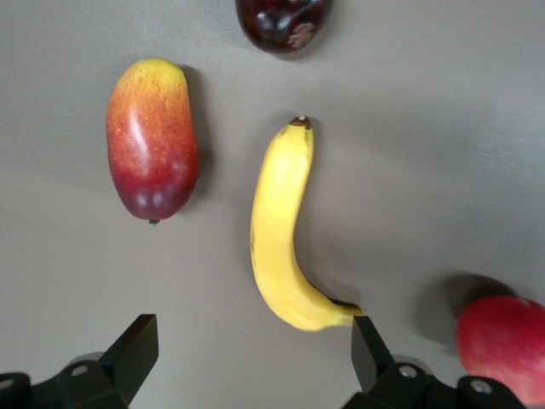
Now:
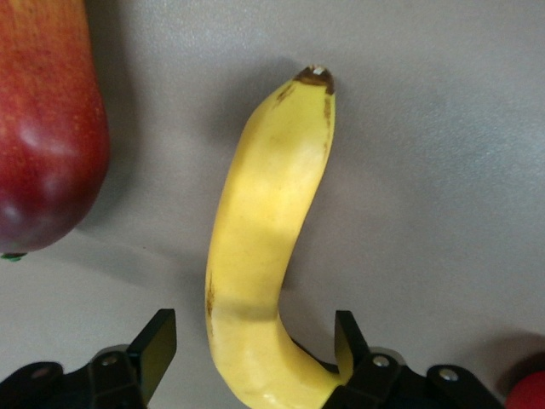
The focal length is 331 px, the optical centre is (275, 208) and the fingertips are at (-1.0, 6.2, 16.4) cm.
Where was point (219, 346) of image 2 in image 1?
[258, 272]
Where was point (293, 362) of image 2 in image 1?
[304, 288]
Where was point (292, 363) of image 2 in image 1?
[303, 289]
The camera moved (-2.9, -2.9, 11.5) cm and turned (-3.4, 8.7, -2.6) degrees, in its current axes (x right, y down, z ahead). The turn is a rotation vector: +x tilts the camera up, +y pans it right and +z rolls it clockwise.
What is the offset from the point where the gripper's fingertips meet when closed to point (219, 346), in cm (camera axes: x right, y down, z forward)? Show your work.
In image 1: (258, 272)
Lens distortion: small
Without the rotation = (258, 272) rotated by (3.4, -8.7, 2.6) degrees = (205, 251)
Disparity in y = 251 - 346 = -95 px
Pixels from centre = 251 - 208 = 43 px
Depth = (focal length × move down - pixels from centre × move ahead) / disparity = (331 × (-2.9) - 43 × 11.5) / (-95) = (-959.9 - 494.5) / (-95) = -1454.4 / (-95) = 15.3 cm
Right of the camera = (x - centre x) × depth / focal length = (219 - 275) × 15.3 / 331 = -2.6 cm
Down from the camera = (y - centre y) × depth / focal length = (346 - 208) × 15.3 / 331 = 6.4 cm
From the fingertips = (right, down, depth) - fingertips = (-2.6, 6.4, 15.3) - (-1.0, 6.2, 16.4) = (-1.6, 0.2, -1.1) cm
Between the fingers? yes
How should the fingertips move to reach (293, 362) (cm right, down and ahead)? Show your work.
In image 1: (304, 288)
Lens distortion: small
Without the rotation = (304, 288) rotated by (3.4, -8.7, 2.6) degrees = (250, 267)
Disparity in y = 267 - 362 = -95 px
Pixels from centre = 267 - 208 = 59 px
Depth = (focal length × move down - pixels from centre × move ahead) / disparity = (331 × (-2.9) - 59 × 11.5) / (-95) = (-959.9 - 678.5) / (-95) = -1638.4 / (-95) = 17.2 cm
Right of the camera = (x - centre x) × depth / focal length = (293 - 275) × 17.2 / 331 = 0.9 cm
Down from the camera = (y - centre y) × depth / focal length = (362 - 208) × 17.2 / 331 = 8.0 cm
From the fingertips = (right, down, depth) - fingertips = (0.9, 8.0, 17.2) - (-1.0, 6.2, 16.4) = (1.9, 1.8, 0.8) cm
Between the fingers? no
